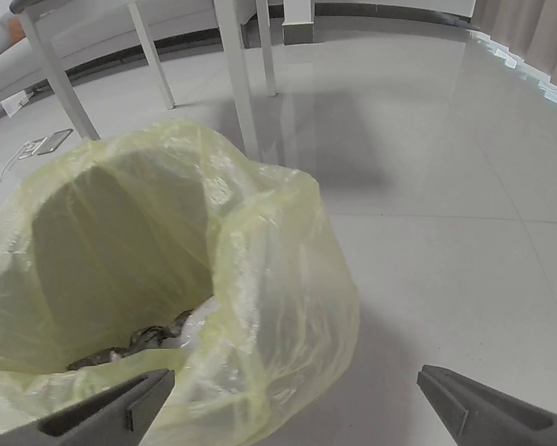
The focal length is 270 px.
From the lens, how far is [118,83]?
1112 mm

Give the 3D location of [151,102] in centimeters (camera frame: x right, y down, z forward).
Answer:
(-45.7, -43.3, 86.9)

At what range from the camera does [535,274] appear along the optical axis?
12.89 inches

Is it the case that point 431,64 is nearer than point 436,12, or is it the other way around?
point 431,64

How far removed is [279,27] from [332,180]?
1.359m

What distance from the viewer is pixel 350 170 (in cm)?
51.9

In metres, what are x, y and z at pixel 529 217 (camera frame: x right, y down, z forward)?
(0.495, -0.018, 0.399)

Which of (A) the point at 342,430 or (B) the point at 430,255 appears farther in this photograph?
(B) the point at 430,255

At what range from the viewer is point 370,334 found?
32.0cm

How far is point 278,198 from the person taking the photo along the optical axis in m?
0.136

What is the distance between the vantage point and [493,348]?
27.5cm

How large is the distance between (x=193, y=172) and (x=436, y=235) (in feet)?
1.279

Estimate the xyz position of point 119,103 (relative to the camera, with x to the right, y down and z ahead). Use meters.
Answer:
(-0.632, -0.475, 0.926)

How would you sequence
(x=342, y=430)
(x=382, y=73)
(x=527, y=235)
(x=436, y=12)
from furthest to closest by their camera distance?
(x=436, y=12) → (x=382, y=73) → (x=527, y=235) → (x=342, y=430)

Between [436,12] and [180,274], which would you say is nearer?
[180,274]

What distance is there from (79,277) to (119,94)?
3.600 ft

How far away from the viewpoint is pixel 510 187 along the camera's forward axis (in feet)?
1.484

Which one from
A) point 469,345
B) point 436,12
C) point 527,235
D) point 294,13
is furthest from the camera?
point 436,12

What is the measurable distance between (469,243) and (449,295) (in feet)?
0.370

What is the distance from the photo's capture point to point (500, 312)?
30.3cm

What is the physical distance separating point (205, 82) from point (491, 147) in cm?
94.0

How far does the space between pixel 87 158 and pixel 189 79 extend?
916 mm

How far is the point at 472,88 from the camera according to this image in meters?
0.756
